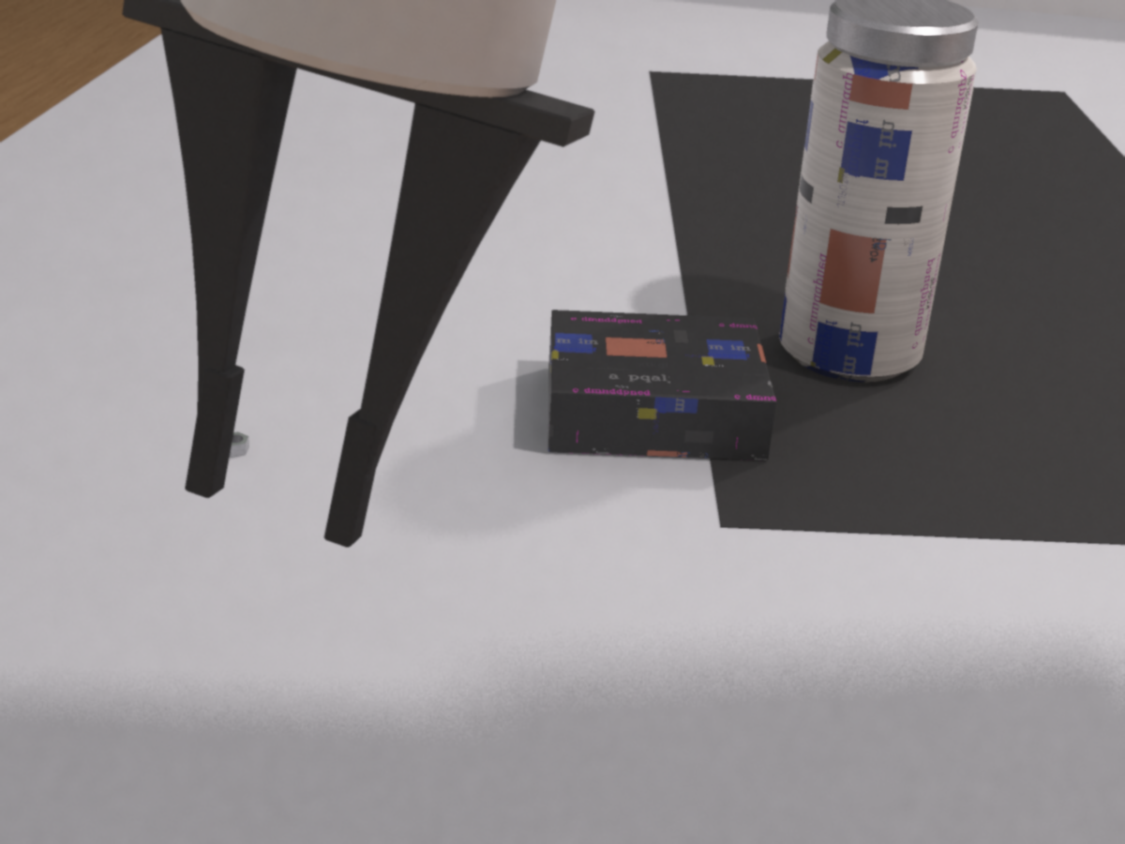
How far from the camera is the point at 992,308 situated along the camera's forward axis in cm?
71.9

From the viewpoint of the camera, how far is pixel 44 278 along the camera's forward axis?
699 millimetres

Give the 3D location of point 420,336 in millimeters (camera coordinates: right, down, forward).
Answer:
(-31, -19, 327)

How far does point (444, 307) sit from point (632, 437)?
25.7 centimetres

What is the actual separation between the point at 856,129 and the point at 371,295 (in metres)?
0.236

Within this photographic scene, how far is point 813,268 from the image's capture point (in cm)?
62.9

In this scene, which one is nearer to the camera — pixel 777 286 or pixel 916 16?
pixel 916 16

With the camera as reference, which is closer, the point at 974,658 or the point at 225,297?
the point at 225,297

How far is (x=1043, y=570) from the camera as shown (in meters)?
0.532

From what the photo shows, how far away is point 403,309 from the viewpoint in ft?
1.069

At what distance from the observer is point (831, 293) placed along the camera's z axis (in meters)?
0.627

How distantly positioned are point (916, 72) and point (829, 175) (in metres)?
0.053

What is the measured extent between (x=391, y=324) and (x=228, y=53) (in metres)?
0.065

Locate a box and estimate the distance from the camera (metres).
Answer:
(658, 386), 0.577 metres

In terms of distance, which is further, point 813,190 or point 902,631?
point 813,190

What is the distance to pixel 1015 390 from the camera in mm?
648

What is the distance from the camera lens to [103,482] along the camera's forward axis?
1.810ft

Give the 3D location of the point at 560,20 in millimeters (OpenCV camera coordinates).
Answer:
(-2, -299, 1129)
